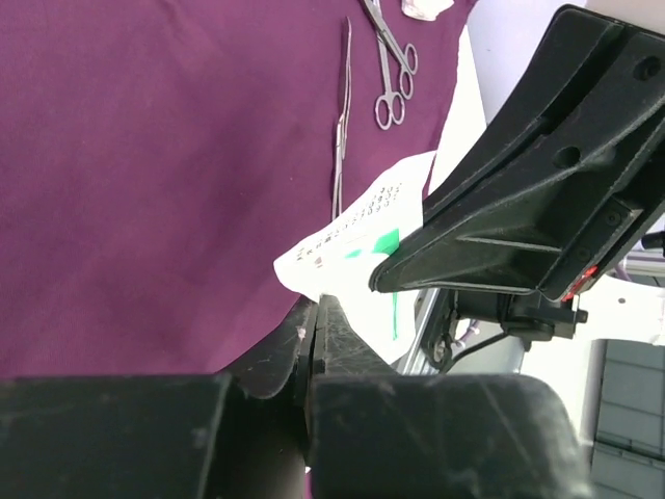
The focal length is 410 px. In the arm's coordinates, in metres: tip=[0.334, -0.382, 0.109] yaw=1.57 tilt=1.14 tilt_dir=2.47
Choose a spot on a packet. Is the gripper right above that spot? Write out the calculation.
Packet: pixel (353, 234)
Spot straight below the gripper: (178, 278)
Offset right in the image ≈ -0.007 m, after correcting for the viewing angle (in raw pixels, the point is right of the landing spot)
Offset up in the image ≈ 0.025 m
Image right, in the arm's axes = (cos(yaw), sin(yaw)) = (cos(1.57), sin(1.57)) = (0.001, 1.000)
Image up, in the arm's axes = (-sin(yaw), cos(yaw)) = (-1.000, 0.001)
Move = offset right × image right + offset up × image up = -0.007 × (0.001, 1.000) + 0.025 × (-1.000, 0.001) = (-0.025, -0.007) m
New position = tip + move = (0.334, -0.382) + (-0.025, -0.007) = (0.309, -0.389) m
Length of the move = √((-0.025)² + (-0.007)²) = 0.026 m
Lined up (within 0.02 m)? 0.026 ≥ 0.02, so no
